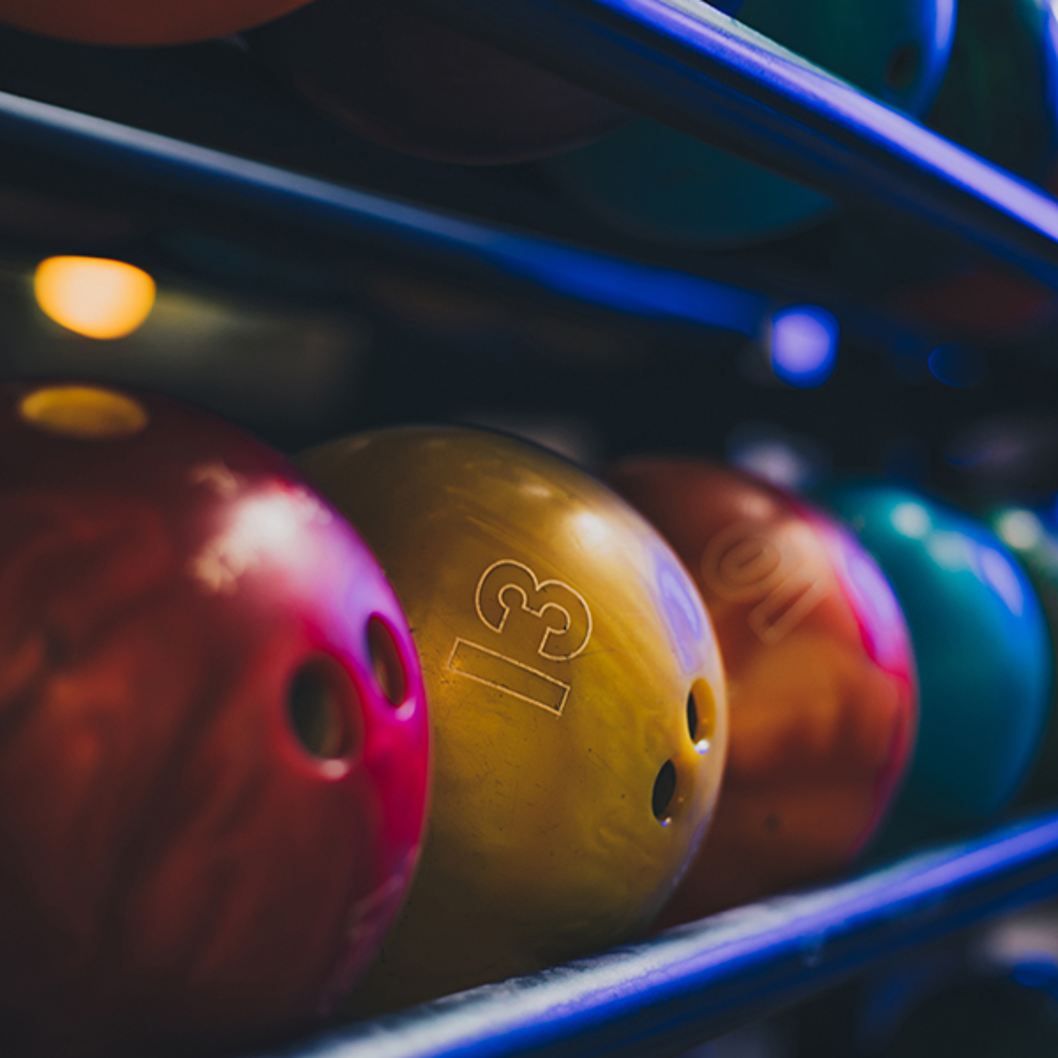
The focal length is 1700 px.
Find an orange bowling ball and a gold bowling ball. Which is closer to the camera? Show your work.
Orange bowling ball: pixel (787, 678), depth ≈ 82.0 cm
Gold bowling ball: pixel (535, 702), depth ≈ 70.5 cm
Compare the depths: 70.5 < 82.0
Answer: gold bowling ball
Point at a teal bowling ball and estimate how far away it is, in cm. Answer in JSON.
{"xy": [956, 655], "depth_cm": 94.7}
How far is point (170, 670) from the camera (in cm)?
59.3
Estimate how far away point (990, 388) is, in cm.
137.3
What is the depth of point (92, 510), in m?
0.608
